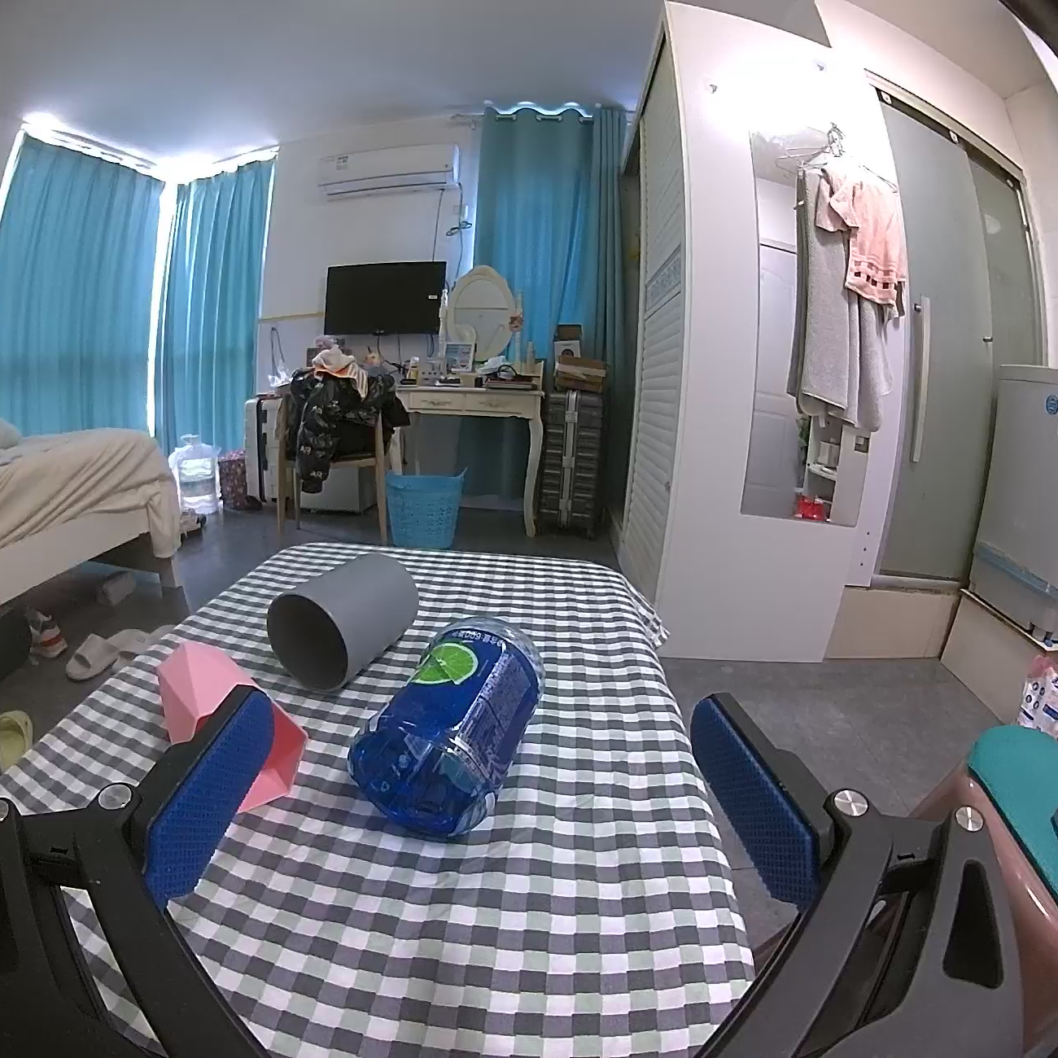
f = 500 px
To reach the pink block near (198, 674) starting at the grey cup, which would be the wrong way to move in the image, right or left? right
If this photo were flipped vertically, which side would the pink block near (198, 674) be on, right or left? left
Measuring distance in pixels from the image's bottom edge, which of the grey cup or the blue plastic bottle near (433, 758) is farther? the grey cup
